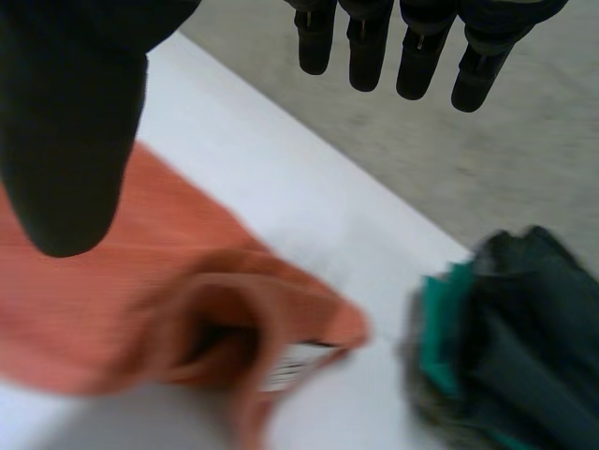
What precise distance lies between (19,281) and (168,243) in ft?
0.336

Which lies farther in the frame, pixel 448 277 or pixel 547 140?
pixel 547 140

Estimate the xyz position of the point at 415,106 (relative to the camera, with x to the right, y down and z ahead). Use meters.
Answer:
(0.205, -0.200, 0.636)

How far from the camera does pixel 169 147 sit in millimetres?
407

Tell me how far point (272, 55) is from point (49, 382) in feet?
2.153

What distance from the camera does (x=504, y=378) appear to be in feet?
0.684

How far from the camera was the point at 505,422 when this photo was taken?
21.6cm

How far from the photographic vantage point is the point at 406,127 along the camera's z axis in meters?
0.653

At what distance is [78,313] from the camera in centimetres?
21.7

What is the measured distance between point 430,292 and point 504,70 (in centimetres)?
41.0

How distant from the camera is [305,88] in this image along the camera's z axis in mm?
700

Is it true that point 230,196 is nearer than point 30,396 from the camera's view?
No

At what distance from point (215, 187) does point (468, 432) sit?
31.6 cm

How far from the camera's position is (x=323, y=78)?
0.680 meters

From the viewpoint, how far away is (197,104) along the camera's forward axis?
1.733 ft

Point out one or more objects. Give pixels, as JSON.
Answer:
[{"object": "white label", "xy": [291, 368]}]

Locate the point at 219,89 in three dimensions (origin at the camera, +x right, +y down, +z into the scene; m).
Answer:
(-0.130, -0.224, 0.622)

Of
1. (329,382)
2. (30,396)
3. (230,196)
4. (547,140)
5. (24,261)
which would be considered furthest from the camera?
(547,140)
